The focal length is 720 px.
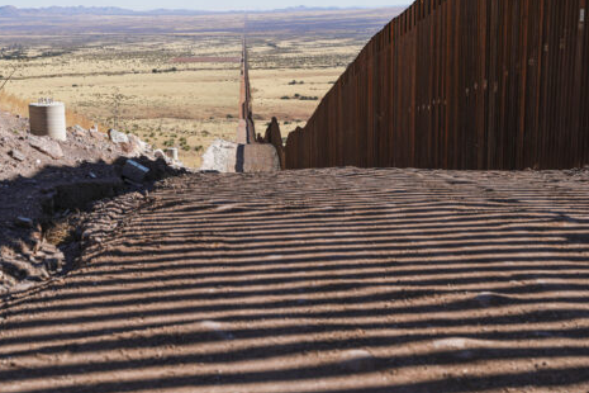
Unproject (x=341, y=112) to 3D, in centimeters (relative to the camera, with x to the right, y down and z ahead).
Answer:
(83, -149, 1268)

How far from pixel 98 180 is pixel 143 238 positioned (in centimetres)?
469

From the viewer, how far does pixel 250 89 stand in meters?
59.3

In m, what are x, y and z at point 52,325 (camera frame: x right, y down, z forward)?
(-0.99, 0.52, 2.91)

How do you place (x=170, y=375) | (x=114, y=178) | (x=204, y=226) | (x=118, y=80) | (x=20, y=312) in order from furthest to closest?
1. (x=118, y=80)
2. (x=114, y=178)
3. (x=204, y=226)
4. (x=20, y=312)
5. (x=170, y=375)

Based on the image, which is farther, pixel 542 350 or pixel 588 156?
pixel 588 156

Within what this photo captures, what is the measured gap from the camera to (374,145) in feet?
34.2

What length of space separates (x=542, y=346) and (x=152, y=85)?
2550 inches

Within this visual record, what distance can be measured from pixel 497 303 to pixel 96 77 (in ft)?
245

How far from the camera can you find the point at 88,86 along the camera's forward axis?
6166 centimetres

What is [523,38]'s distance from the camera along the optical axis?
19.5 ft

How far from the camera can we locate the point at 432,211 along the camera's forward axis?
421cm

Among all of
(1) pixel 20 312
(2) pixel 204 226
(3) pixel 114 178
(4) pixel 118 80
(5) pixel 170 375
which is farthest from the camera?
(4) pixel 118 80

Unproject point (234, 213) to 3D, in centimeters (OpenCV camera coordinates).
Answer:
(-39, 11, 465)

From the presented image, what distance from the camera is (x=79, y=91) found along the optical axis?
56029 millimetres

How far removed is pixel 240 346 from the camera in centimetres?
257

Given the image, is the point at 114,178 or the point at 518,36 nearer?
the point at 518,36

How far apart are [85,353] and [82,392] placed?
29 centimetres

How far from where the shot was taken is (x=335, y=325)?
270 centimetres

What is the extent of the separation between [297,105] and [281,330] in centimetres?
4650

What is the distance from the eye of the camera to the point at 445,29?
755 cm

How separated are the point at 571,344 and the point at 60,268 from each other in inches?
138
